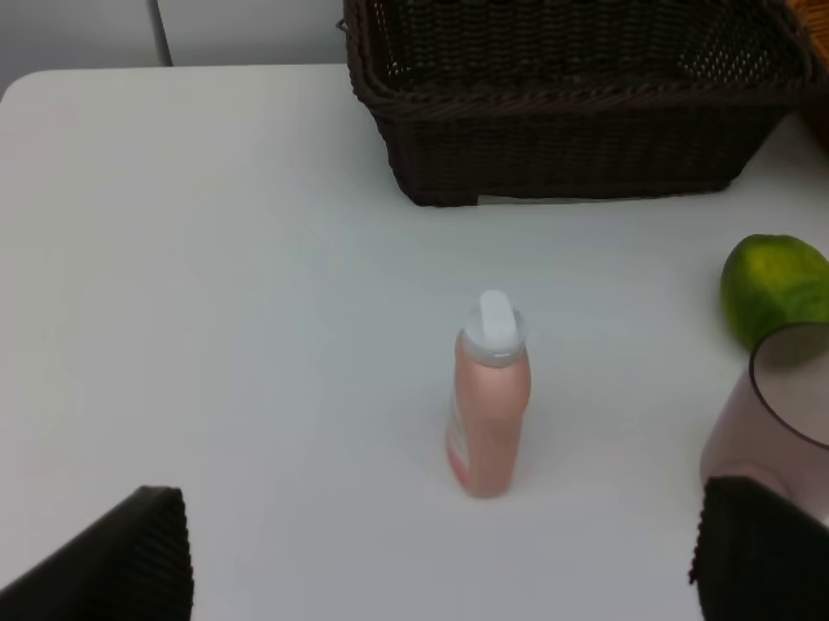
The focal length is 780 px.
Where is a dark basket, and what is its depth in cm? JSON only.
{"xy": [496, 97], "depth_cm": 45.1}
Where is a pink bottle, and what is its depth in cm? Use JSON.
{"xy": [490, 400], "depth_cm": 34.1}
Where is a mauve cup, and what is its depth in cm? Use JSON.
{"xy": [770, 436], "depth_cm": 33.4}
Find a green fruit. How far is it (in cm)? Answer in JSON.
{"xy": [775, 277], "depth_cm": 43.7}
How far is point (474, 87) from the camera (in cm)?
61.8
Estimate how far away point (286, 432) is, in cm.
42.4
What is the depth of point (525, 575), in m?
0.378
